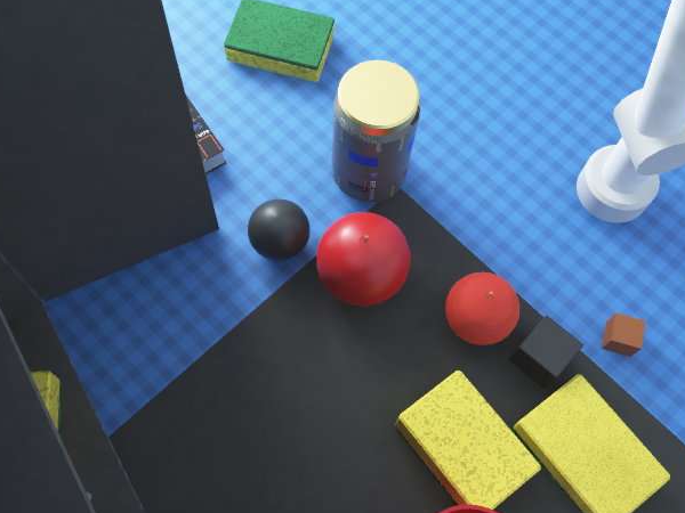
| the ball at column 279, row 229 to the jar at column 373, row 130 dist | 12 cm |
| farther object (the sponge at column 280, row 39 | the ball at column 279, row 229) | the sponge |
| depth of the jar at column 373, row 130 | 67 cm |
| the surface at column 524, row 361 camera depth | 71 cm |
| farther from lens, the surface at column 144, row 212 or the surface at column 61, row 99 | the surface at column 144, row 212 |
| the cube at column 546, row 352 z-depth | 70 cm |
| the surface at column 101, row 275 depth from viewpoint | 74 cm |
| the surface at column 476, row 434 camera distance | 67 cm |
